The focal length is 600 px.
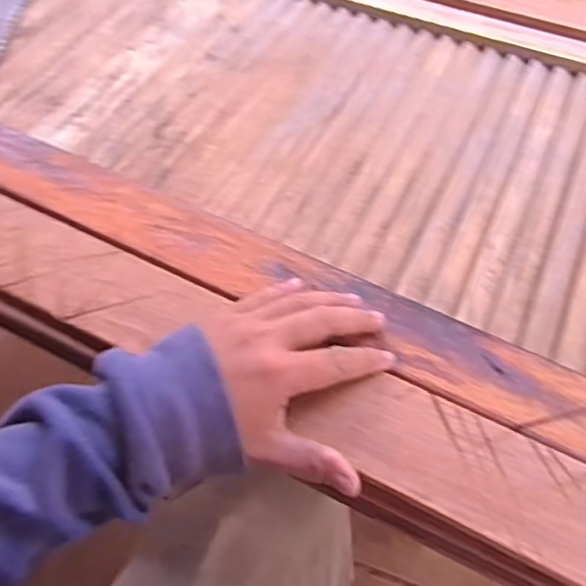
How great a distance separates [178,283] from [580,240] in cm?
32.9

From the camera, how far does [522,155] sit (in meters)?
0.535

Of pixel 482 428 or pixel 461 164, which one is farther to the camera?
pixel 461 164

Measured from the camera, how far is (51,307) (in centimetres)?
44.5

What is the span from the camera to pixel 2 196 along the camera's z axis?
0.498 meters

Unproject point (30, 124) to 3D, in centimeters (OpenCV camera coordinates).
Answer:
(-25.7, -16.7, 59.1)

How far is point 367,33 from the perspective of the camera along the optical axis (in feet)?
2.099

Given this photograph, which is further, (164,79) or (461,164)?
(164,79)

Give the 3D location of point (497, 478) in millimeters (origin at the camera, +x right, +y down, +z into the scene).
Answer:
(121, 107, 362)

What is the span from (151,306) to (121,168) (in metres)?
0.182

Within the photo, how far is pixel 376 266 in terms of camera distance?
48.3 cm

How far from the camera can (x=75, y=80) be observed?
2.073 ft

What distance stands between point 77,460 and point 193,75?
0.426 m

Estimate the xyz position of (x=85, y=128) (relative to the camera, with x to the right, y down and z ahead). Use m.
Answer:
(-0.204, -0.164, 0.590)

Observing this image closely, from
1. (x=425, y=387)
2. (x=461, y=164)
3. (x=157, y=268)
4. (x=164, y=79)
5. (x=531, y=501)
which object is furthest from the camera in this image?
(x=164, y=79)

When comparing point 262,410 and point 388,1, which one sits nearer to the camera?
point 262,410

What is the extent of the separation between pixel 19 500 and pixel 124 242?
21.1 centimetres

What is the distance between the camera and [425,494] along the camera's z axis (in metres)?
0.364

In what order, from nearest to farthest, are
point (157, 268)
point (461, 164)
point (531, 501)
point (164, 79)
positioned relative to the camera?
point (531, 501) → point (157, 268) → point (461, 164) → point (164, 79)

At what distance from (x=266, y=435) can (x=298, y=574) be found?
0.248 m

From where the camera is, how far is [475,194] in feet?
1.695

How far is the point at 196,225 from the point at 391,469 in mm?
249

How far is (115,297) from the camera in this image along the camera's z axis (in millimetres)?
447
